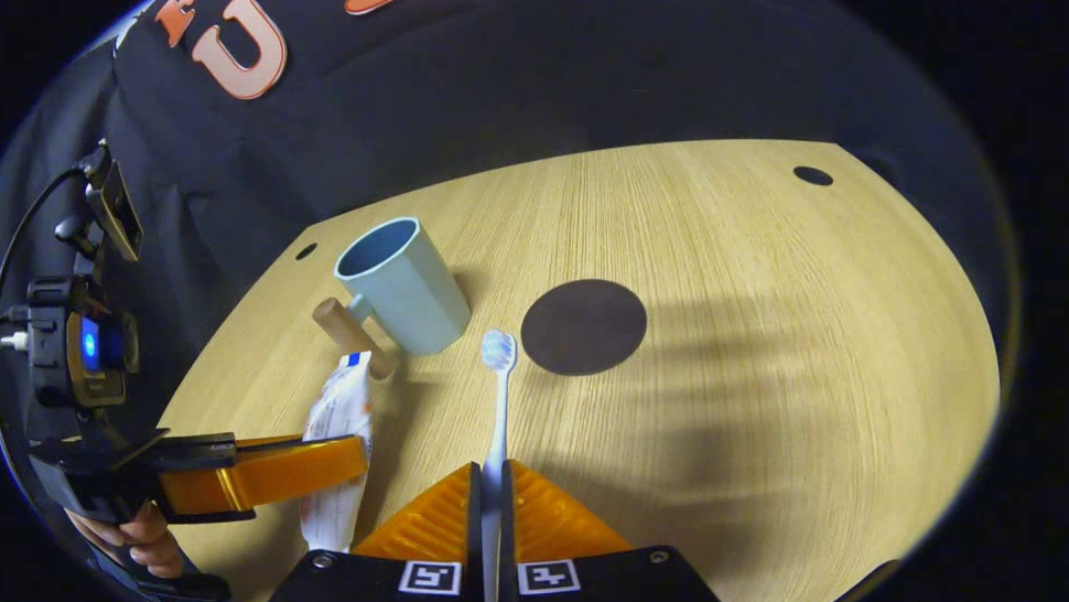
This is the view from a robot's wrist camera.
the dark round coaster measured width (millimeters): 98
the toothbrush/the dark round coaster farther from lens: dark round coaster
depth to the toothpaste tube (millimeters): 206
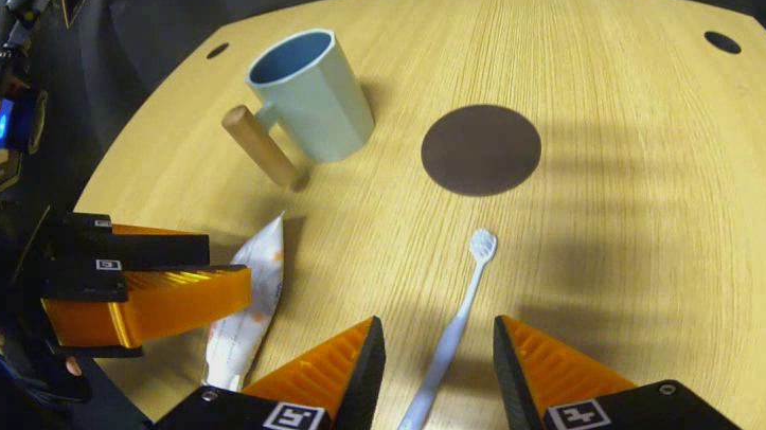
depth to the dark round coaster (millimeters): 269
